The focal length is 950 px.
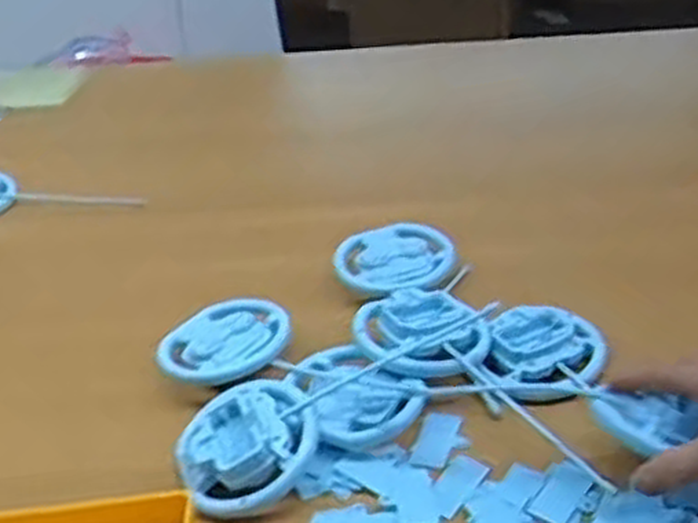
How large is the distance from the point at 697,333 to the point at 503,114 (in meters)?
0.546

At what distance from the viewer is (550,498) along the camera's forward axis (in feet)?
2.038

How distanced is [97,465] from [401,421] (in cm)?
23.3

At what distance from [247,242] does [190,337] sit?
0.185m

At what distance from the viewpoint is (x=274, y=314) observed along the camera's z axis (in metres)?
0.786

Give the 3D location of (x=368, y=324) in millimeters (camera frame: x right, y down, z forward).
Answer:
(15, 49, 738)

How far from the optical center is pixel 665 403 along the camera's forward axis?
1.926 ft

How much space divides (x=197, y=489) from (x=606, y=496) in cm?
27.4

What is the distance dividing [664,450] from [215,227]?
0.527 m

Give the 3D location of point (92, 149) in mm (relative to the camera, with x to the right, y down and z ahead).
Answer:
(-332, -146, 1251)

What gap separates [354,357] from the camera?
28.84 inches

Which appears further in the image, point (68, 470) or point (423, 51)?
point (423, 51)

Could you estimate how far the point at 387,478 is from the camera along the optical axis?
25.69 inches

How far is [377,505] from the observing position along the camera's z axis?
24.88 inches

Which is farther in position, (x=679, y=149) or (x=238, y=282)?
(x=679, y=149)

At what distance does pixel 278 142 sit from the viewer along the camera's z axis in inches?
47.02

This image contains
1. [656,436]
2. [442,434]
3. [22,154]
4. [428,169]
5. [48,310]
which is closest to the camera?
[656,436]

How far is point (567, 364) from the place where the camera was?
72.9cm

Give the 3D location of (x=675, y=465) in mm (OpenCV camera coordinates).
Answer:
(188, 118, 540)

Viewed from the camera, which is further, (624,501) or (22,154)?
(22,154)

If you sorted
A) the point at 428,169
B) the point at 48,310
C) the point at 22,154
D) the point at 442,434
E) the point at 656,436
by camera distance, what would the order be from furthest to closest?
the point at 22,154 > the point at 428,169 > the point at 48,310 > the point at 442,434 > the point at 656,436

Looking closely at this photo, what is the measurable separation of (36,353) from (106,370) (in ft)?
0.213

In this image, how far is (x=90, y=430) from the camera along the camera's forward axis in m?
0.746
